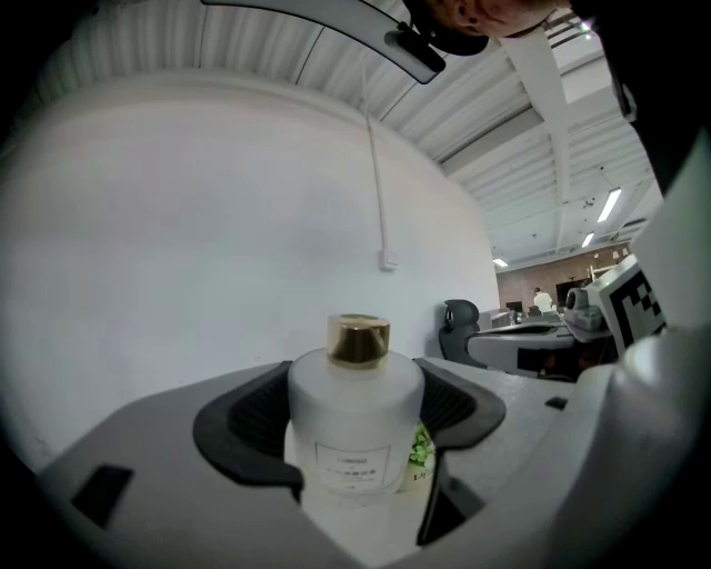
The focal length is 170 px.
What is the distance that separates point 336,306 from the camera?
0.574 m

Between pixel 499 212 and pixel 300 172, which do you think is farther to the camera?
pixel 499 212

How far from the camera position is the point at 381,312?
0.676 m

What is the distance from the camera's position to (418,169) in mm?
1100

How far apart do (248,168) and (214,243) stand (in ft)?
1.002

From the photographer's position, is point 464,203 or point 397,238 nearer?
point 397,238

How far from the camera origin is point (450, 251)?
1.104 meters

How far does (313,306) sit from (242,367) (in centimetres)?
28.2

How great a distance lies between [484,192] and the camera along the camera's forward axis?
69.84 inches

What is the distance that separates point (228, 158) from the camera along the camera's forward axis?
428mm

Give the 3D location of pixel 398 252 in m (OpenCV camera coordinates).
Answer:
(0.212, -0.148, 0.790)

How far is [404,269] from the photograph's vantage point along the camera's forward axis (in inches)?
31.28

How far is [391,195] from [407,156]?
1.842 feet

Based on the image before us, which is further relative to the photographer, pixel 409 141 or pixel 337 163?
pixel 409 141

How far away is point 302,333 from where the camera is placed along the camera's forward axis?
49.8 cm

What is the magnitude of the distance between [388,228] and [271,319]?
0.641 meters

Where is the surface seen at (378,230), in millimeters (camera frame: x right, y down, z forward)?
(108, -242, 742)
